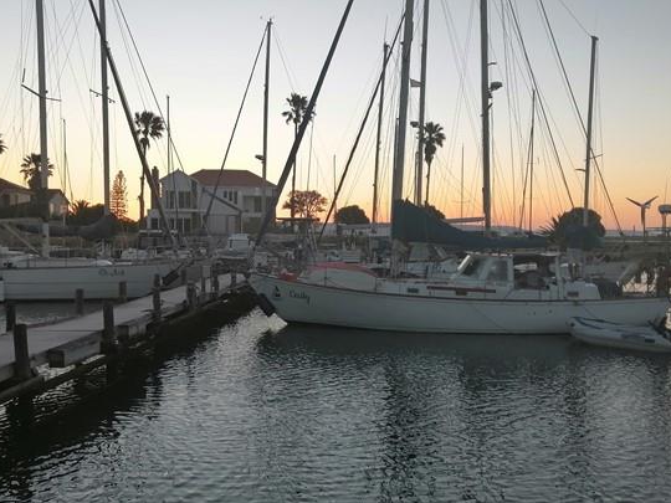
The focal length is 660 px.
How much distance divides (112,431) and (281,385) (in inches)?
208

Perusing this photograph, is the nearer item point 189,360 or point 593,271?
point 189,360

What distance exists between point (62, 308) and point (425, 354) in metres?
21.6

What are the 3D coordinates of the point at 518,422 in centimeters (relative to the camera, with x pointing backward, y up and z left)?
(-1486, -393, -420)

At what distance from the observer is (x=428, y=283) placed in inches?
1017

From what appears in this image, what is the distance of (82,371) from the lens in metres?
17.2

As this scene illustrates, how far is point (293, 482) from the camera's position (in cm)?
1098

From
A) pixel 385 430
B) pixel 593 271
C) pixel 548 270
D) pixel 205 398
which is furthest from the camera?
pixel 593 271

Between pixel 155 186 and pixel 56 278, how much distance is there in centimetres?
765

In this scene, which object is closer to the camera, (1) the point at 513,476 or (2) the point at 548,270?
(1) the point at 513,476

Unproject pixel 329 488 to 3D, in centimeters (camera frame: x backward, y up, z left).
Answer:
(-1077, -394, 9)

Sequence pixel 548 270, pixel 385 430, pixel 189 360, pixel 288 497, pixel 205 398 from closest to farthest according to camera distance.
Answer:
pixel 288 497 < pixel 385 430 < pixel 205 398 < pixel 189 360 < pixel 548 270

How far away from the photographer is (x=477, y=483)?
11.0 meters

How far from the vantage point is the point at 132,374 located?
20002 millimetres

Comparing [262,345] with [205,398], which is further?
[262,345]

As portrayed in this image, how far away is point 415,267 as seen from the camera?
2789cm

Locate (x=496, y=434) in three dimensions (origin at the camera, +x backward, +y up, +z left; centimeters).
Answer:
(-1391, -392, -345)

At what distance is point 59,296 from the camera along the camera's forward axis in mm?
37278

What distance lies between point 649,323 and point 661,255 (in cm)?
329

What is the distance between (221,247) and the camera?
69.3 m

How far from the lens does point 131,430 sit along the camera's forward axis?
14151mm

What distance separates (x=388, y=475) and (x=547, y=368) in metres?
11.1

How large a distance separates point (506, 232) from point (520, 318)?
581cm
